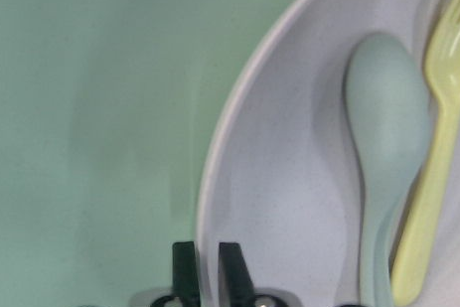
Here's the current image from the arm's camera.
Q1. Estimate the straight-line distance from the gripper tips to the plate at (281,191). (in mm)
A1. roughly 51 millimeters

